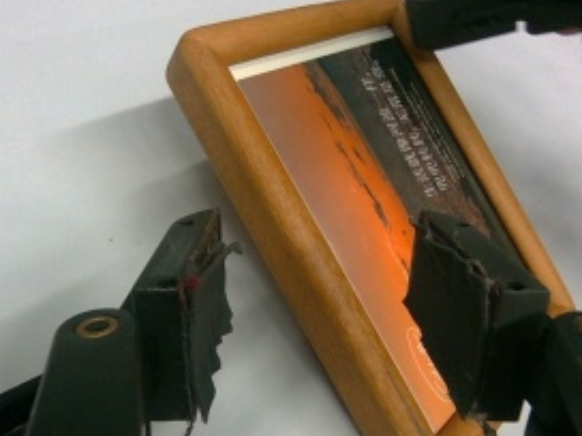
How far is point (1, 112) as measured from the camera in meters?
0.181

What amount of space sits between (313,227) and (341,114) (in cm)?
5.2

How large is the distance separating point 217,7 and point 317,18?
0.108 meters

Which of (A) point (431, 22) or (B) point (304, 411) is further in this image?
(A) point (431, 22)

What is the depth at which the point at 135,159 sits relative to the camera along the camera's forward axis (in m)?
0.192

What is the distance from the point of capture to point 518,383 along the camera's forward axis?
0.078 metres

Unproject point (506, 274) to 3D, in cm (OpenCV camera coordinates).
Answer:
(3.6, 0.9, 7.8)

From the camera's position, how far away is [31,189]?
16.9cm

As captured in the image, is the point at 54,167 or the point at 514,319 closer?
the point at 514,319

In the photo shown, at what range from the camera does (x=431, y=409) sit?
6.01 inches

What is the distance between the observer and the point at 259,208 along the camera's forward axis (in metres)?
0.150

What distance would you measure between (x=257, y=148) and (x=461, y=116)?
10.7 cm

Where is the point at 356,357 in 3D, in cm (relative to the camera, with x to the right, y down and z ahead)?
(2.0, 4.4, 14.4)

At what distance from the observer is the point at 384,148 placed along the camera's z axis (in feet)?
0.607

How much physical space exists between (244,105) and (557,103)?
11.56 inches

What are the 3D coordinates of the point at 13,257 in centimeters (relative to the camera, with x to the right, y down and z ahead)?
(-9.4, 1.3, 15.4)

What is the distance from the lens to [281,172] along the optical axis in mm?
151

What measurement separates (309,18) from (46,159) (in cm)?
11.5

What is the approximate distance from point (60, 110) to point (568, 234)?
27.4 centimetres

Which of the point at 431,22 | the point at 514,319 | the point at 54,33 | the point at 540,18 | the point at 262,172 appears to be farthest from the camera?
the point at 54,33

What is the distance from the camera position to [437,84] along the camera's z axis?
20.9 cm

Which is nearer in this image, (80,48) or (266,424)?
(266,424)

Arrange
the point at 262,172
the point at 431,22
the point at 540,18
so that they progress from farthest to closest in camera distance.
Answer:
the point at 431,22 → the point at 540,18 → the point at 262,172
